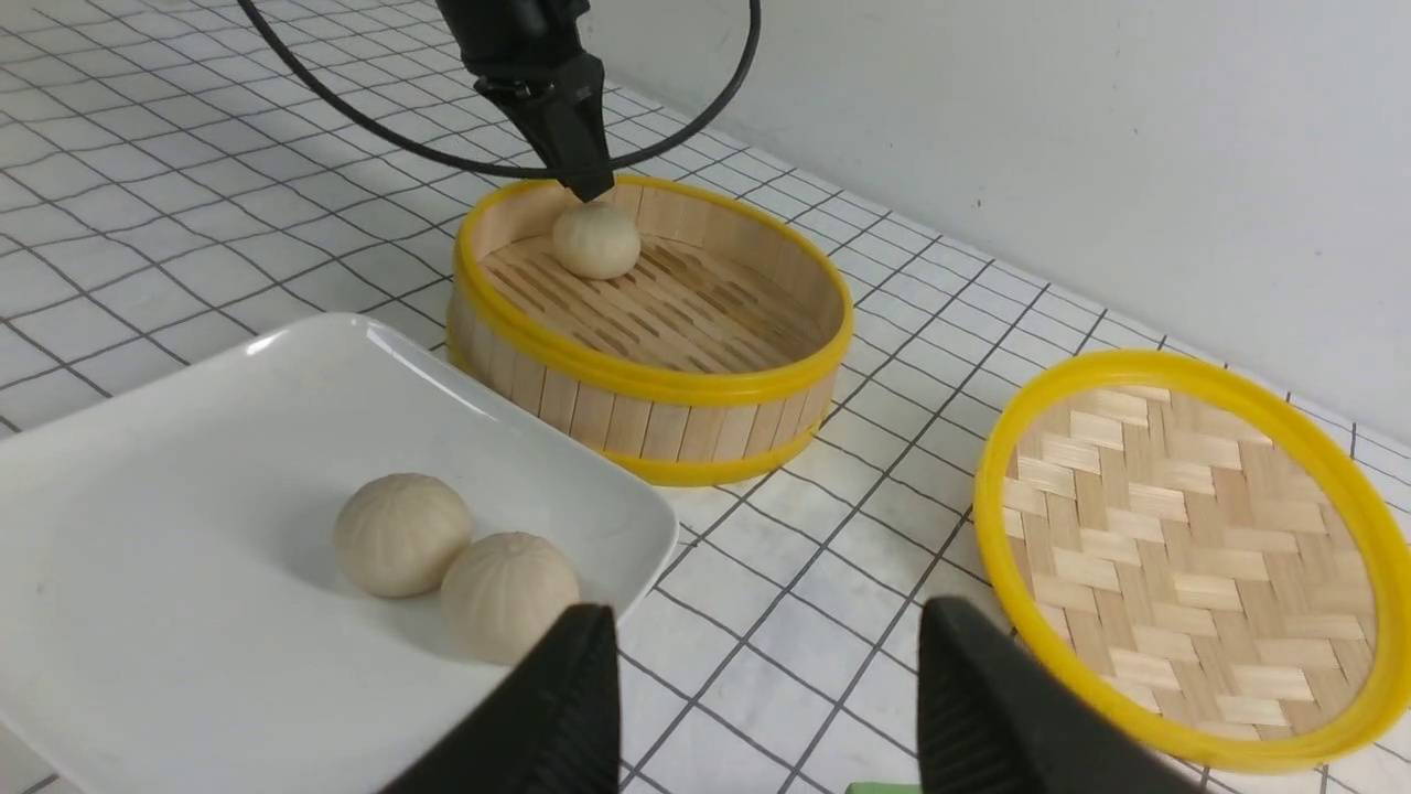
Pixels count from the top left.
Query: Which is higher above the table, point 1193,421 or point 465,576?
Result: point 1193,421
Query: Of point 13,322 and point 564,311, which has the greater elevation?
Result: point 564,311
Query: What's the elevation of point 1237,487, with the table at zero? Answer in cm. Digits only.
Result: 5.0
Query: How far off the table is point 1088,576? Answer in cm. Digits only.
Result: 1.9
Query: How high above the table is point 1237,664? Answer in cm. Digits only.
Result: 1.8
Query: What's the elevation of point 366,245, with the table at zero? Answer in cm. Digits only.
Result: 0.0
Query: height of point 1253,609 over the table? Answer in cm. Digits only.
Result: 2.7
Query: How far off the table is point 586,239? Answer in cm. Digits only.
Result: 5.2
